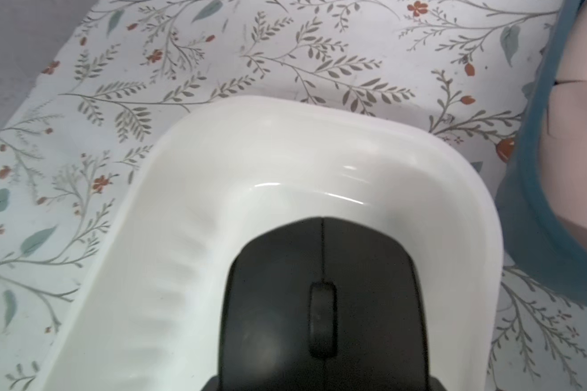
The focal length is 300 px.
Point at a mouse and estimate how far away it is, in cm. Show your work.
Pixel: (323, 375)
Edges: (219, 358), (426, 358)
Apparent span = 426 − 219 = 207 px
Physical span ≈ 5.6 cm
Distance = focal length × physical span / apparent span = 300 × 5.6 / 207 = 8.1 cm
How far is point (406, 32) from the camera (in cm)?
23.4
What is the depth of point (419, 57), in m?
0.226
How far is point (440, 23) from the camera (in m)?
0.233
